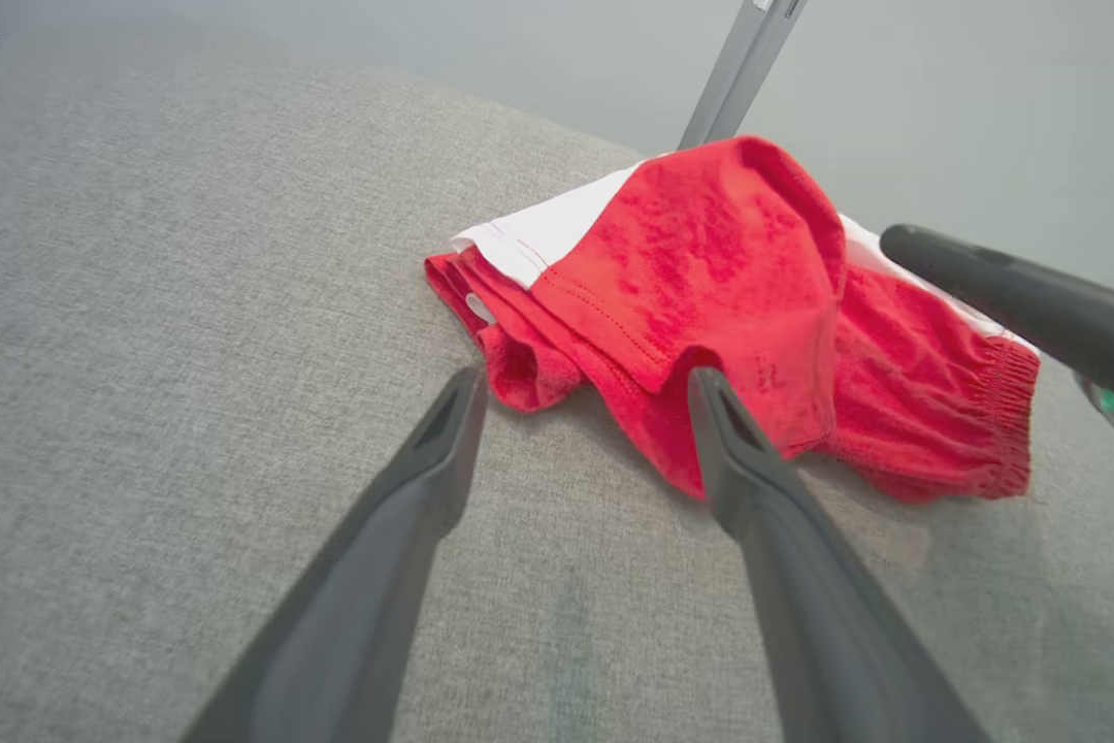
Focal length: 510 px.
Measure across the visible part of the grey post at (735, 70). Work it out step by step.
Real span ≈ 6.7 cm
Edge pixels: (717, 60), (760, 84)
Span in the image = √((760 - 717)² + (84 - 60)²) = 49 px
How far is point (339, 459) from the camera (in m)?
0.148
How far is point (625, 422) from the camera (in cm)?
16.8
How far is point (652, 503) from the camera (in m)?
0.170
